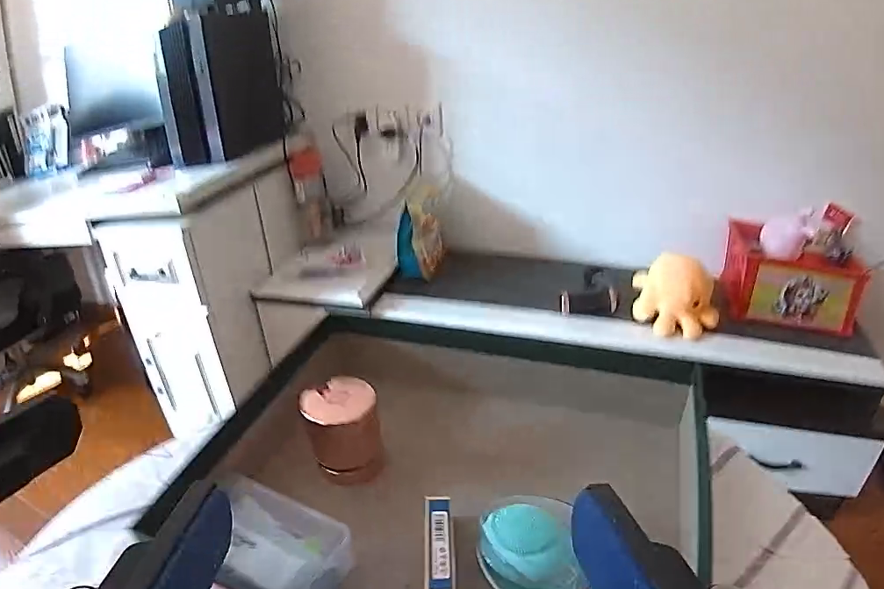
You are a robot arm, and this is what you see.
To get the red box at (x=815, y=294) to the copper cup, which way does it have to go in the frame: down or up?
down
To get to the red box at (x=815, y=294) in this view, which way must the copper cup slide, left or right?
right
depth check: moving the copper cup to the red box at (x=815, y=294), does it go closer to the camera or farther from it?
farther
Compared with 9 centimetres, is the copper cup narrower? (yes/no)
yes
